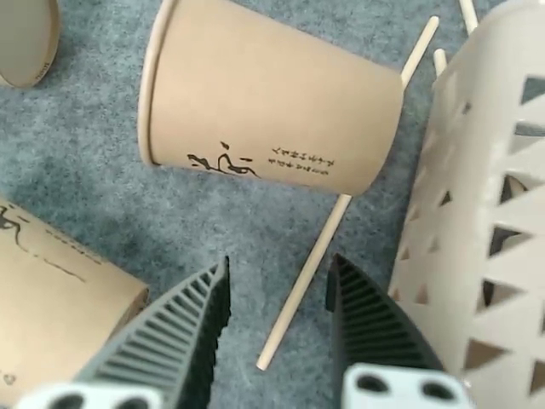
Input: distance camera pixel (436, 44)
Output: 205 mm.
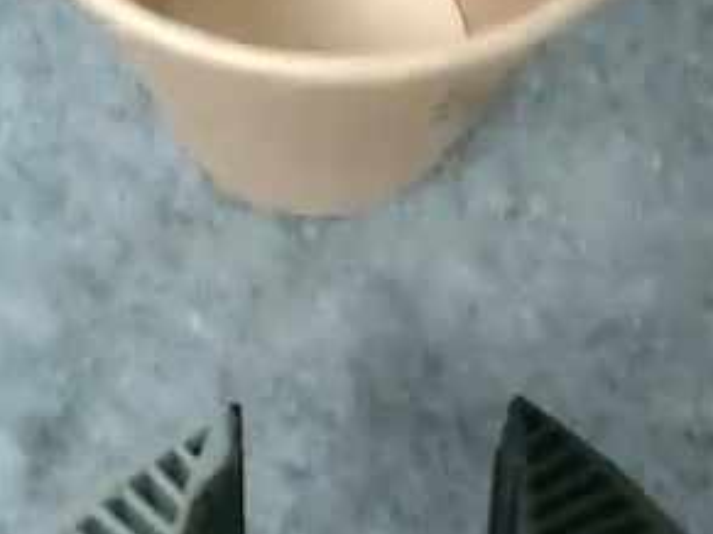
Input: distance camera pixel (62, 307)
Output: 182 mm.
